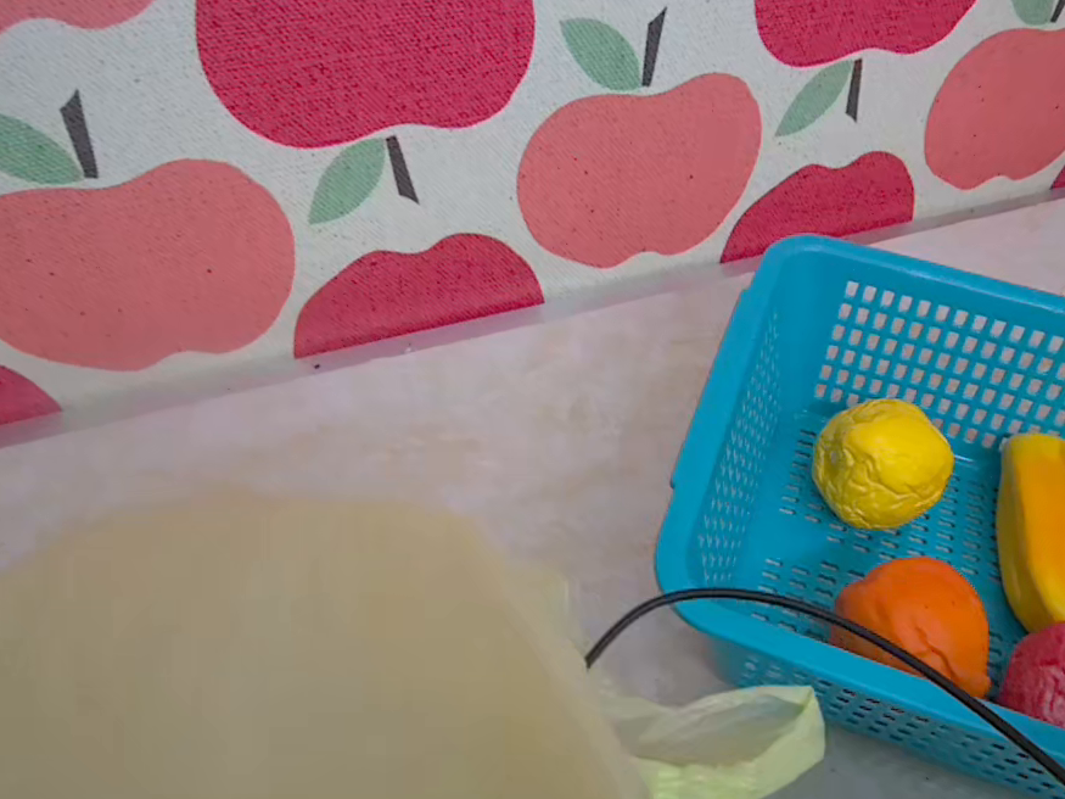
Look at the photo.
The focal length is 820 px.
To be horizontally centred in the photo, the orange fruit seen at 915,602 would need to move left.
The way the lumpy yellow fruit seen at 883,454 must go, vertically in the frame, to land at the orange fruit seen at 915,602 is down.
For the lumpy yellow fruit seen at 883,454 to be centred across the width of the image, it must move to the left.
